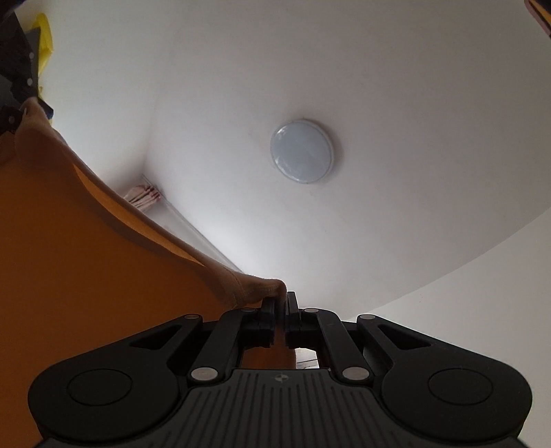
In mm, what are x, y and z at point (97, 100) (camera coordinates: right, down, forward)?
(-1468, -1096, 1450)

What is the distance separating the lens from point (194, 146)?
224.9 centimetres

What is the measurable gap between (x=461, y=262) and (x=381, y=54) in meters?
1.60

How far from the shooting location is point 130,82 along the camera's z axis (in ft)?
5.27

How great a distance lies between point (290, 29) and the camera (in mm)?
1308

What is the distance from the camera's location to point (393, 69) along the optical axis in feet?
3.98

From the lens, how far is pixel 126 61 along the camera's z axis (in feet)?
4.56

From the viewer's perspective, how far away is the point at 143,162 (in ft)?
8.81

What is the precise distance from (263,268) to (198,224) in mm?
921

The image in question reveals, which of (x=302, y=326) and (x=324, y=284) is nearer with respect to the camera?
(x=302, y=326)

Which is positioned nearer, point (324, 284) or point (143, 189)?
point (324, 284)

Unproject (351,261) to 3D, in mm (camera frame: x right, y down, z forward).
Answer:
(595, 200, 2159)

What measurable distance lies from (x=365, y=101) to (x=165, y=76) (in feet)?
5.98

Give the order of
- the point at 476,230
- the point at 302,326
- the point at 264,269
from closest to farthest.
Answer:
the point at 302,326 → the point at 476,230 → the point at 264,269

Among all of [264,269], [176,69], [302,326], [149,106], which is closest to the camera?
[302,326]

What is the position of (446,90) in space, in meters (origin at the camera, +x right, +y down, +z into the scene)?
(0.989, -0.883, 1.121)

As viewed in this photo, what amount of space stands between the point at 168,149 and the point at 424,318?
9.401ft

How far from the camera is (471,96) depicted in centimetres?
105.6

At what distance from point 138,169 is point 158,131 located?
0.65 m

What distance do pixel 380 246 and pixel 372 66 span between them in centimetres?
133.4

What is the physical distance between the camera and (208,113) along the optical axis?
197.2 cm

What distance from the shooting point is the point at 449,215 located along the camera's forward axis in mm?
1541

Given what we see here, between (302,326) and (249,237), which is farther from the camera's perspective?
(249,237)
